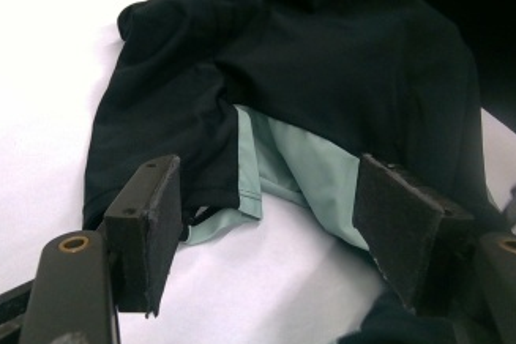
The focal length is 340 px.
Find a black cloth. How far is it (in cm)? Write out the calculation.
Location: (346, 60)
Edge pixels: (97, 108), (479, 101)
Apparent size = √((479 - 97)² + (108 - 101)²) = 382 px
Actual size ≈ 26.3 cm
Depth = focal length × actual size / apparent size = 340 × 26.3 / 382 = 23.4 cm
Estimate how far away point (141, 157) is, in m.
0.201
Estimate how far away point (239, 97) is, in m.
0.242
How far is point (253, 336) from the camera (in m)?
0.184
